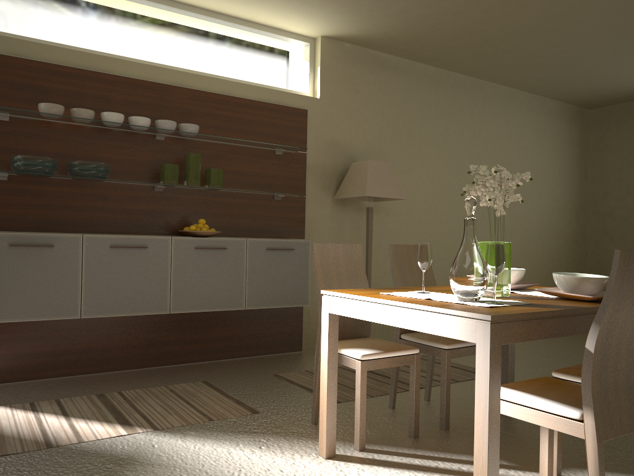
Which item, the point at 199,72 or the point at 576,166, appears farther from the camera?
the point at 576,166

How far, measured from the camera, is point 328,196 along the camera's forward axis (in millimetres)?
5312

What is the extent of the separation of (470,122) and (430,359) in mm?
3722

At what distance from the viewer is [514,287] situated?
109 inches

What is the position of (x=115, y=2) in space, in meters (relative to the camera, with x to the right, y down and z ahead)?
(-1.58, -1.85, 4.32)

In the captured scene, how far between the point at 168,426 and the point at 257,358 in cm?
181

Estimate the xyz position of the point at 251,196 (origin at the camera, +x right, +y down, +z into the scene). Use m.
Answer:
(-0.57, -0.36, 4.81)

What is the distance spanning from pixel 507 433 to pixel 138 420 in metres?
2.04

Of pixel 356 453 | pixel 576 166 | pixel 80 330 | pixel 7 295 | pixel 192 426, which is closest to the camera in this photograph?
pixel 356 453

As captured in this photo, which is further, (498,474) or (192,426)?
(192,426)

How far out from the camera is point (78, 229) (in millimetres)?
4027

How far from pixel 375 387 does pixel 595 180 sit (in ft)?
18.1

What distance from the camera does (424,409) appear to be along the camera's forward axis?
3.39m

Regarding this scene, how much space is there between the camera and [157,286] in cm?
401

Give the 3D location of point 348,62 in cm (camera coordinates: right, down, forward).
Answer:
(31, -173, 543)

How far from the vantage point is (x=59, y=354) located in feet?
13.0

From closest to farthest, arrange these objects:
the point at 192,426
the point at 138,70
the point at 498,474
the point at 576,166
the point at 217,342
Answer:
the point at 498,474, the point at 192,426, the point at 138,70, the point at 217,342, the point at 576,166

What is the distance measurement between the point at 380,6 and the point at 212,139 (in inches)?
70.4

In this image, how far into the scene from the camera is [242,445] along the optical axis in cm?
273

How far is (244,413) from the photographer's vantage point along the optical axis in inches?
127

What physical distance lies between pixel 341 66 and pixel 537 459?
398 cm

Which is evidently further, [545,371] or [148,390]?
[545,371]

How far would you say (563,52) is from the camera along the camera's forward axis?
18.3 ft
